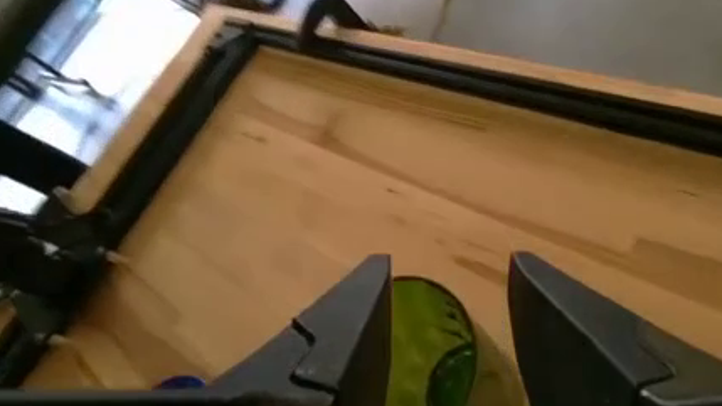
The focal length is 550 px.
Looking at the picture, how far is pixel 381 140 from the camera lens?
0.52 metres

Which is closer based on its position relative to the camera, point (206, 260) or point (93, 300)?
point (206, 260)

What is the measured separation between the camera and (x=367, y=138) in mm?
528

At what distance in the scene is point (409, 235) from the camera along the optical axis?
45.2cm

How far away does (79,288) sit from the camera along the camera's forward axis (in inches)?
25.82

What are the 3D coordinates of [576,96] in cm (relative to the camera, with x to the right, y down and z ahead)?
(16.7, -8.2, 40.9)

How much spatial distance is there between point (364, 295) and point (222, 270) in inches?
19.43

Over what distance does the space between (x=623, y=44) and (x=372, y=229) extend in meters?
1.25

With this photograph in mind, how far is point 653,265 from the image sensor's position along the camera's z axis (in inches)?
13.31

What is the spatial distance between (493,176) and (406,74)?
0.513ft

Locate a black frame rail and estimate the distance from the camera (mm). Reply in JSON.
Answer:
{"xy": [562, 90], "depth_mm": 414}

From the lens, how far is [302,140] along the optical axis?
0.58 meters

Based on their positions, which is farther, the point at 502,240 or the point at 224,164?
the point at 224,164

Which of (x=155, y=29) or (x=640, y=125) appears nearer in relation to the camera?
(x=640, y=125)

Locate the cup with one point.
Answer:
[428, 357]

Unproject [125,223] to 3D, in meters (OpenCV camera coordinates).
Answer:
(-0.278, 0.023, 0.674)

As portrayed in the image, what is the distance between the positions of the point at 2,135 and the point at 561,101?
2.919 feet

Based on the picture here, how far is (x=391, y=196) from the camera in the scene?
0.48 meters

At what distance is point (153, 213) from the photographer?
66.6cm
